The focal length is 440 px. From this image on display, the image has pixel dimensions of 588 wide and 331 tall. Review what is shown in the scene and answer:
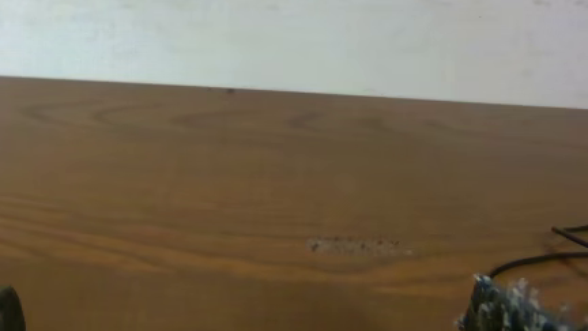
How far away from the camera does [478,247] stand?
0.370m

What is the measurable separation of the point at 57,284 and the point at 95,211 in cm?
8.2

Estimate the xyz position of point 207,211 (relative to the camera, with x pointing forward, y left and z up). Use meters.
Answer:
(0.374, 0.075, -0.040)

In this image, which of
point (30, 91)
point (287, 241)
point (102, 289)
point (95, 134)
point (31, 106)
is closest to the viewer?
point (102, 289)

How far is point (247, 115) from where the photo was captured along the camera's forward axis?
534 mm

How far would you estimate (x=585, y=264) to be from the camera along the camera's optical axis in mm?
364

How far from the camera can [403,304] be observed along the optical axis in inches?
12.27

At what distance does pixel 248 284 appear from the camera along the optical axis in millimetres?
311

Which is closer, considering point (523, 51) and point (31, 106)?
point (31, 106)

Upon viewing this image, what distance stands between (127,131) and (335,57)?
0.904 ft

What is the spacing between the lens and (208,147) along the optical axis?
46.2 centimetres

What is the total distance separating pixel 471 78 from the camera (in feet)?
1.947

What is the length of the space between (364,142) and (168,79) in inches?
10.93

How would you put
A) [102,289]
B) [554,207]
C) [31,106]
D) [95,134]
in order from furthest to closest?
[31,106], [95,134], [554,207], [102,289]

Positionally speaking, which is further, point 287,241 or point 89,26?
point 89,26

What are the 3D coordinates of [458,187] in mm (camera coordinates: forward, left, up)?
(440, -153, -21)

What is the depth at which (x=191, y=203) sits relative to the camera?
1.251ft

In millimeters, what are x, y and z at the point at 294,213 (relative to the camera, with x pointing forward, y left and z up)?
(384, 1, -41)

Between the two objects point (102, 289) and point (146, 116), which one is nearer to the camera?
point (102, 289)

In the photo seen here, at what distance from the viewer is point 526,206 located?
0.424m

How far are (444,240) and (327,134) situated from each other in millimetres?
187

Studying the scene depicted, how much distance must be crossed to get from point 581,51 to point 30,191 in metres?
0.638

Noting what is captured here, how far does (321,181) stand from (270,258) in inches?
4.61
